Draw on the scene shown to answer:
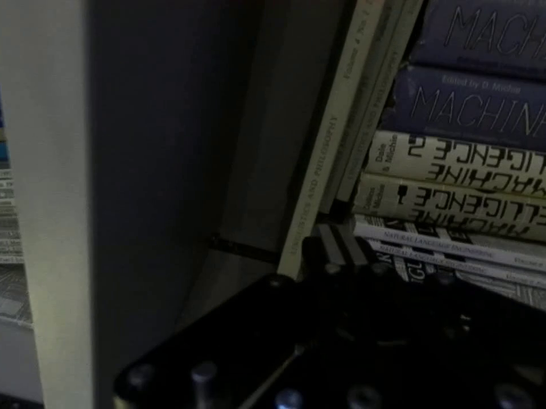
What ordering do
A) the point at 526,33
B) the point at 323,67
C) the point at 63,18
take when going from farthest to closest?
the point at 323,67
the point at 526,33
the point at 63,18

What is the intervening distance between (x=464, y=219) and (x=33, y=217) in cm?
23.5

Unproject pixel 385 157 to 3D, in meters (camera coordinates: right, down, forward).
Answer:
(0.068, -0.028, 0.238)

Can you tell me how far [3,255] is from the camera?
0.967 feet

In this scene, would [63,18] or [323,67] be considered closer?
[63,18]

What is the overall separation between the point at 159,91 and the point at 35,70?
0.171 ft

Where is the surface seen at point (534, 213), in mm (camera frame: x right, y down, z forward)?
(159, 6, 243)

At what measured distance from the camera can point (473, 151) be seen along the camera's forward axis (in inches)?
9.12

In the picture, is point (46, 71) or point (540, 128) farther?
point (540, 128)

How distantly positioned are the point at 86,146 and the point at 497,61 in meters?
0.204

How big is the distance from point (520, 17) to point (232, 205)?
0.322 meters

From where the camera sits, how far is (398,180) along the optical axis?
24.5 centimetres

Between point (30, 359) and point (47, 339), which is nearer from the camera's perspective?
point (47, 339)

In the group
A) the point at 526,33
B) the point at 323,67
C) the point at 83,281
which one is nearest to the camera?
the point at 83,281

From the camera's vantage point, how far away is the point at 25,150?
4.09 inches

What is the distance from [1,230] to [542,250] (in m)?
0.369

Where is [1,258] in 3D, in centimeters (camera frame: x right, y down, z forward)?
(-21.2, 4.2, 29.7)

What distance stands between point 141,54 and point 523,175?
0.723 ft

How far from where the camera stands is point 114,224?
0.430ft

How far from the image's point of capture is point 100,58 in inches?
3.69

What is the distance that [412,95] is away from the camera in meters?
0.219

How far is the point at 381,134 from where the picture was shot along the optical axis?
0.768ft

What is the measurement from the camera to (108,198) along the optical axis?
12.1 cm
